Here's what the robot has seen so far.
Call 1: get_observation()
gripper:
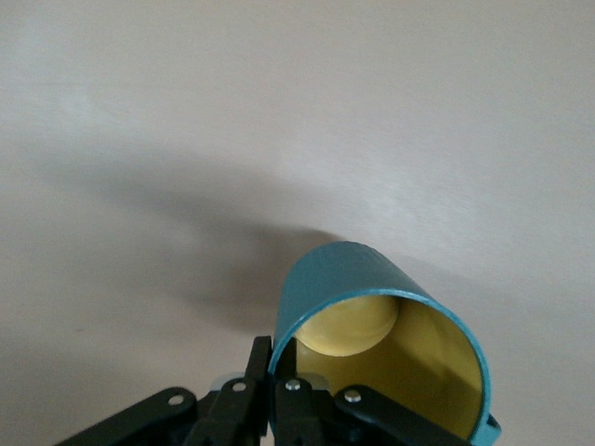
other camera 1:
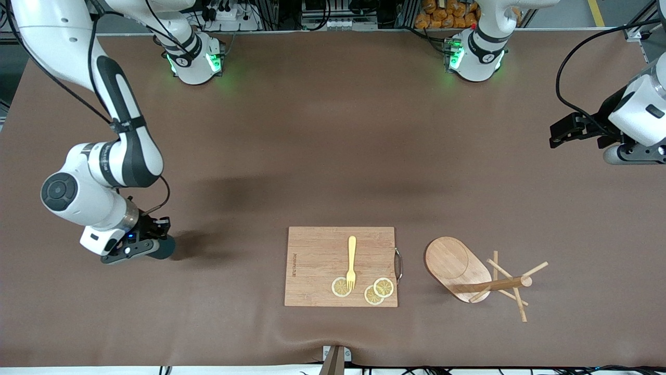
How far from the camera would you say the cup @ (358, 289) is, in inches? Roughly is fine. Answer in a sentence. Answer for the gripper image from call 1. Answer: The cup @ (358, 289) sits about 5 in away.
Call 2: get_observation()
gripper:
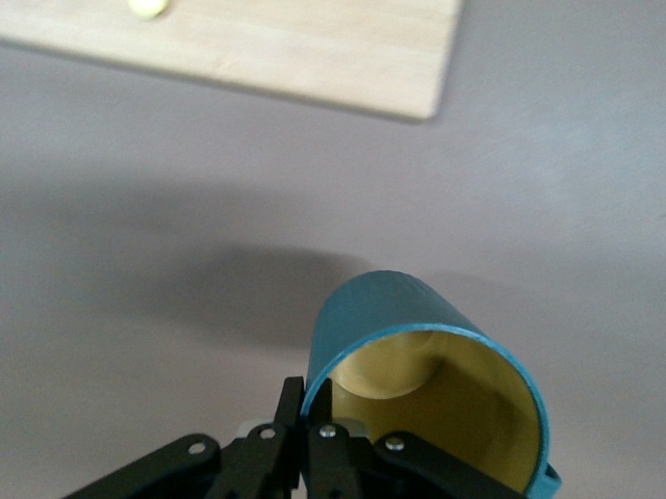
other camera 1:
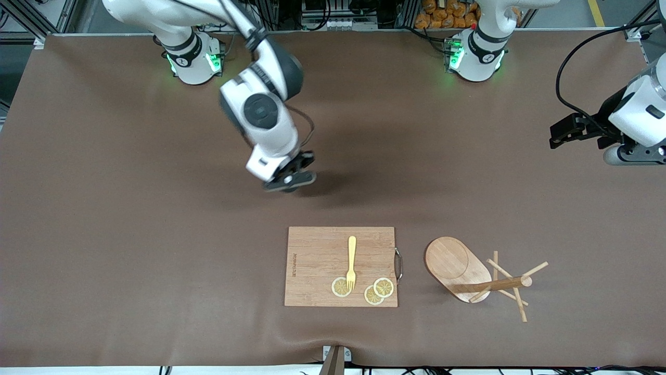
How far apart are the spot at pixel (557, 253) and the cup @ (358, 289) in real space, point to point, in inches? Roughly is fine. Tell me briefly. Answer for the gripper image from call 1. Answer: Looks like 9 in.
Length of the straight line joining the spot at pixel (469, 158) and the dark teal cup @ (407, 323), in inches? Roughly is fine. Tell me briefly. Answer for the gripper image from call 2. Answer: 8 in or so.
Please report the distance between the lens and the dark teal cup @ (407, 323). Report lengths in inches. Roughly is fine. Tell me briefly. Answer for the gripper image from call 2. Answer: Roughly 5 in from the viewpoint.
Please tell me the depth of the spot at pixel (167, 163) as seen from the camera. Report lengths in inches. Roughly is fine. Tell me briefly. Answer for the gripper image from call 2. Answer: 12 in, roughly.
